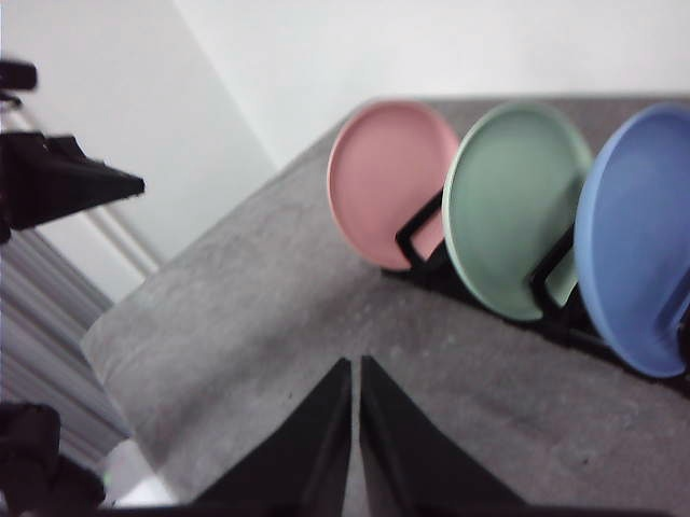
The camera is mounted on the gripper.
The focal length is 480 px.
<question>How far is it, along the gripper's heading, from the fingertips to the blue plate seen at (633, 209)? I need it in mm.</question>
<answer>253</answer>
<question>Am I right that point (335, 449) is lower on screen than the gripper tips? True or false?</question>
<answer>True</answer>
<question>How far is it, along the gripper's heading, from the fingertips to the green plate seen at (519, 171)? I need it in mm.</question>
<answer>351</answer>
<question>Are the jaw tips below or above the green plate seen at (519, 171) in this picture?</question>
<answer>Below</answer>
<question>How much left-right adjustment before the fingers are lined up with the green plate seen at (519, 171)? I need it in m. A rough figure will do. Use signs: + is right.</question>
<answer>+0.16</answer>
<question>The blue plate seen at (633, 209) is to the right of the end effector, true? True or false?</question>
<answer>True</answer>
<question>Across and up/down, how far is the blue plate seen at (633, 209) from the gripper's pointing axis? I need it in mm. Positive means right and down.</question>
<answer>+211, +28</answer>
